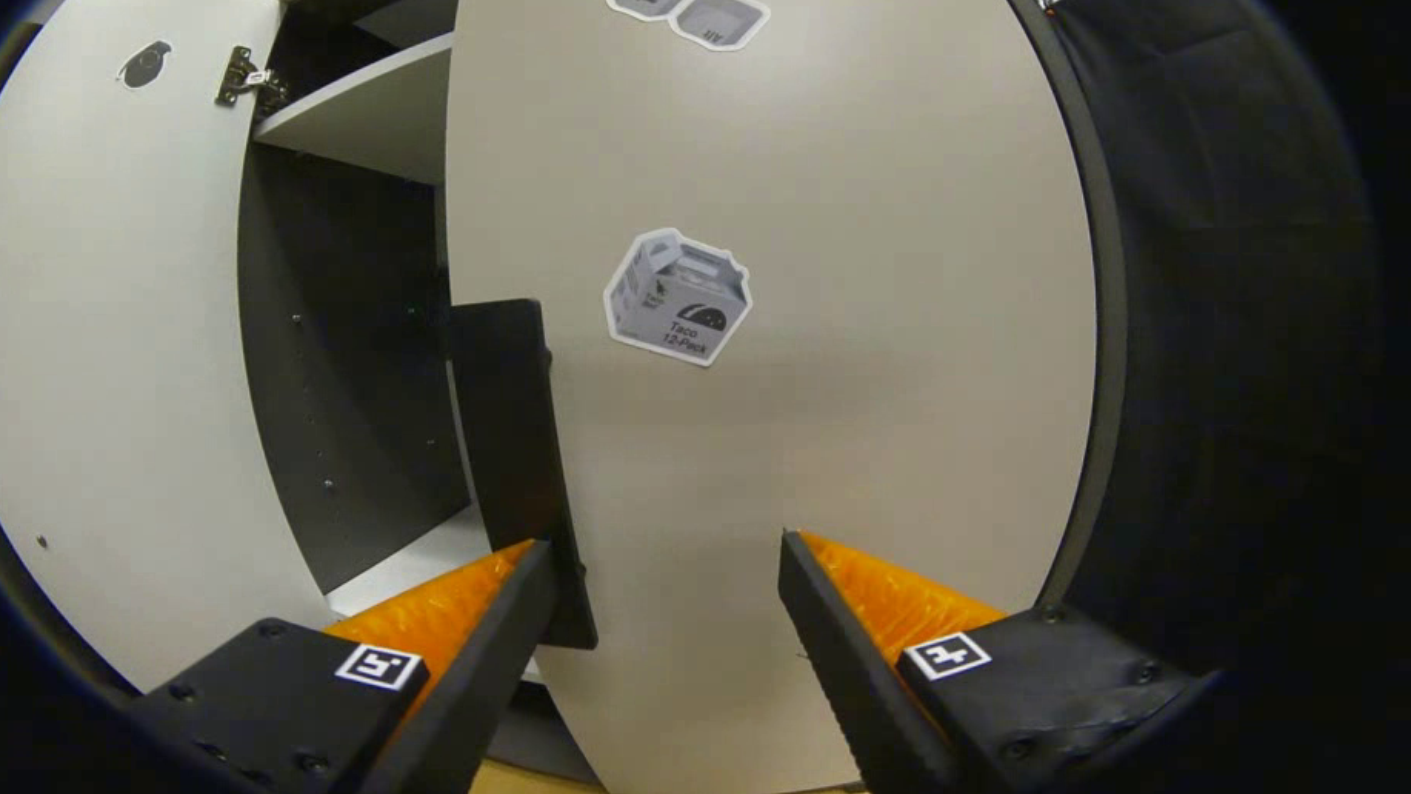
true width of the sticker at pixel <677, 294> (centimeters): 4.2
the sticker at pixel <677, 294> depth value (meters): 0.156
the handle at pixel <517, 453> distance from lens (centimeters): 13.6
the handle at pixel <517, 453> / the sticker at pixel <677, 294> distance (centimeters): 7.4
